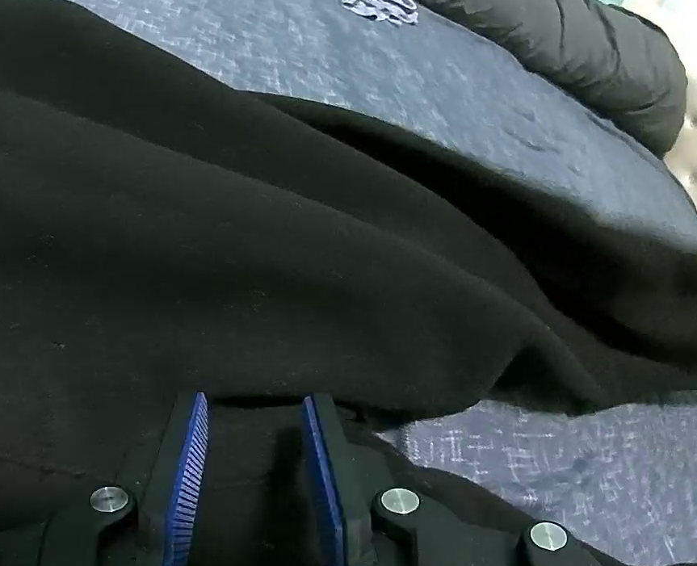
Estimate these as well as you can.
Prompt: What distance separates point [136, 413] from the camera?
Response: Somewhere near 0.124m.

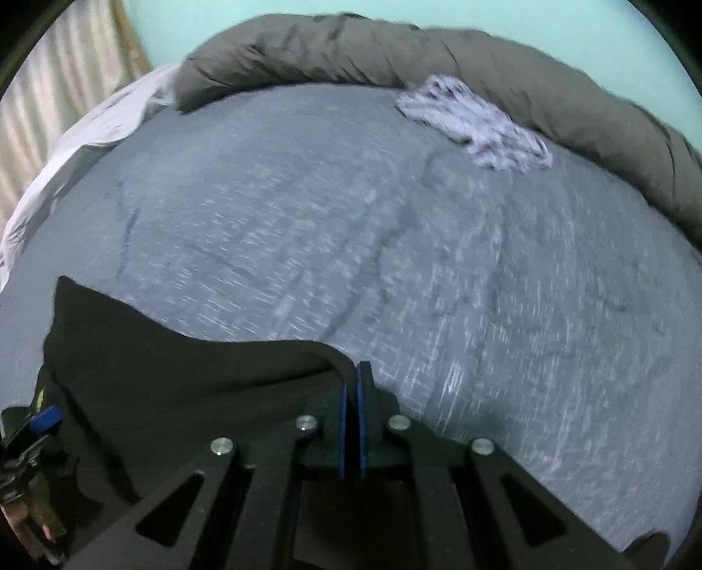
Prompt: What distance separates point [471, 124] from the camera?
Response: Somewhere near 0.336m.

